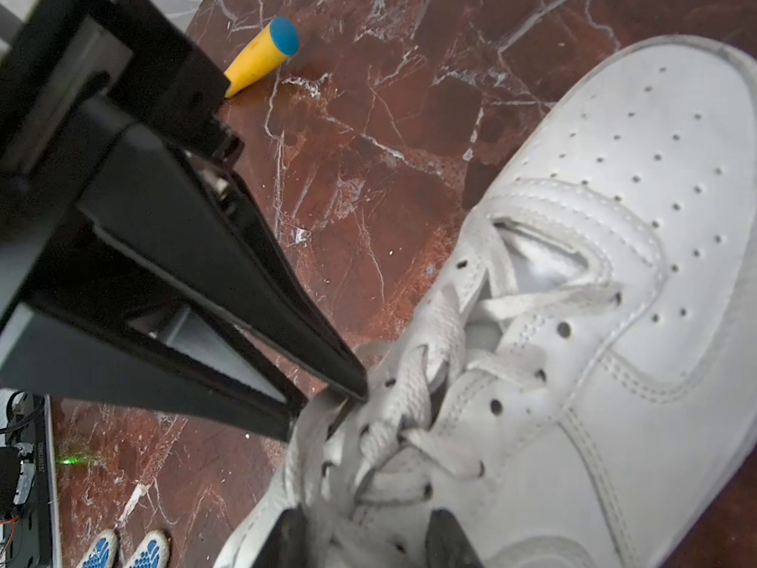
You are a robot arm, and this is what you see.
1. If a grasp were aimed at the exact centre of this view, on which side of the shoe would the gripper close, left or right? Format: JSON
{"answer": "left"}
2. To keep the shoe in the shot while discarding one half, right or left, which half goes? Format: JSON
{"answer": "left"}
